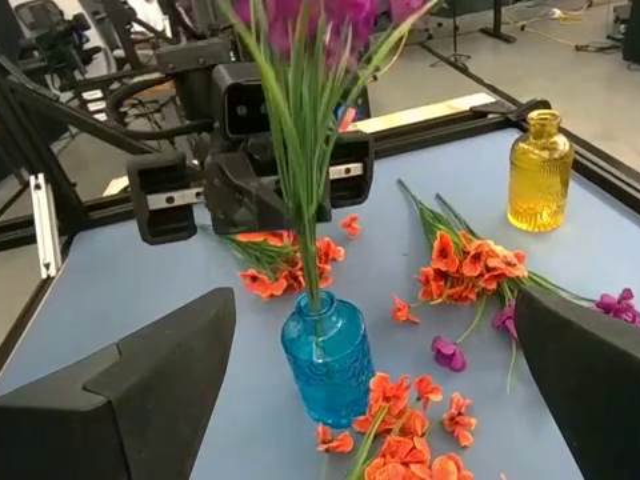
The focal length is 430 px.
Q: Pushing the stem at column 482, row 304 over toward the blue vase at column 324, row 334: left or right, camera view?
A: Left
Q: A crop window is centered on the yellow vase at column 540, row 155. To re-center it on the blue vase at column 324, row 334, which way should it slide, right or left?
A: Left
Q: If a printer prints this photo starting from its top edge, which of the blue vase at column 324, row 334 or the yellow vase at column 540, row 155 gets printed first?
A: The yellow vase
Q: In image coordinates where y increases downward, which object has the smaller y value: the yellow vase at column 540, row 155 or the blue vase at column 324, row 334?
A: The yellow vase
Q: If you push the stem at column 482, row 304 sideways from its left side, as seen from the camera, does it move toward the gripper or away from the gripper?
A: Away from the gripper
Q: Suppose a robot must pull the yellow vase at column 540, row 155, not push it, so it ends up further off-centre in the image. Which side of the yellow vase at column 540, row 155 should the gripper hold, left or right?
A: Right
